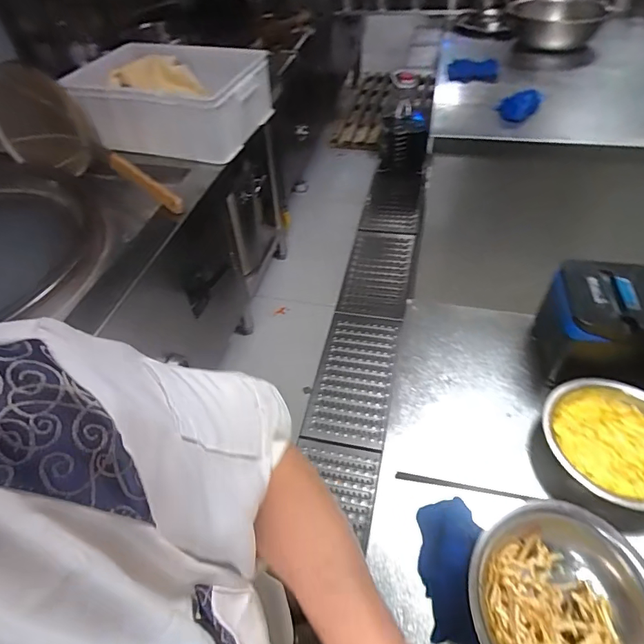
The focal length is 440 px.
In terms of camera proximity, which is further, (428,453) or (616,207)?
(616,207)

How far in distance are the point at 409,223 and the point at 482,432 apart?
193.0cm

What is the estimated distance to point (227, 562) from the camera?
269 millimetres

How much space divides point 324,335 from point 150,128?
42.36 inches

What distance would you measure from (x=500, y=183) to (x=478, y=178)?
0.15 m

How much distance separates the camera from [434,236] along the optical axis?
6.910ft

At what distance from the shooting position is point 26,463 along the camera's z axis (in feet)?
0.55

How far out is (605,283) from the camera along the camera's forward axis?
63.4cm

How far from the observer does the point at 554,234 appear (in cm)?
156.2

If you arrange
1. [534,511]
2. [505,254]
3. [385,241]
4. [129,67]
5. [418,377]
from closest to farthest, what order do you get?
1. [534,511]
2. [418,377]
3. [129,67]
4. [505,254]
5. [385,241]

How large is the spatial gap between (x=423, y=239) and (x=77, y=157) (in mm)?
1510

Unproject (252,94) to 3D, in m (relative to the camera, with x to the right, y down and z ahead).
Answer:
(-0.189, -0.623, 1.201)

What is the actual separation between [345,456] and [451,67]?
147.8cm

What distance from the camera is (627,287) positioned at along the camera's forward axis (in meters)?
0.61

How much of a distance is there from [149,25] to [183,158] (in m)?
0.56

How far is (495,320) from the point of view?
0.76 m

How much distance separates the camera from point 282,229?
220.9 centimetres

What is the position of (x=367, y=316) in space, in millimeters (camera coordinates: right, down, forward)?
(203, -23, 1945)

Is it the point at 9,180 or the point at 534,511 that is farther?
the point at 9,180

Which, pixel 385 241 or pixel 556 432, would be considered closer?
pixel 556 432

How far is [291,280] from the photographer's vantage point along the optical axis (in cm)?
214.1

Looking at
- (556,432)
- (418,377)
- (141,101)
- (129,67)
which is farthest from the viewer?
(129,67)

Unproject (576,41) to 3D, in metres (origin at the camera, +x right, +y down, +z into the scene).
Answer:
(0.996, -1.102, 1.722)
